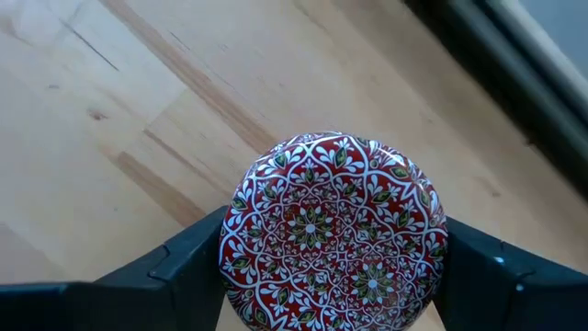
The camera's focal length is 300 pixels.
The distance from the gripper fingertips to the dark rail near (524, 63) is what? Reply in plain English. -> Right now, the dark rail near (524, 63) is 4.5 in from the gripper tips.
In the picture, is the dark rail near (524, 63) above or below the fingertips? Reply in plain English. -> In the picture, the dark rail near (524, 63) is above the fingertips.
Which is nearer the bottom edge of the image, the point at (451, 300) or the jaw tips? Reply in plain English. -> The point at (451, 300) is closer to the bottom edge than the jaw tips.
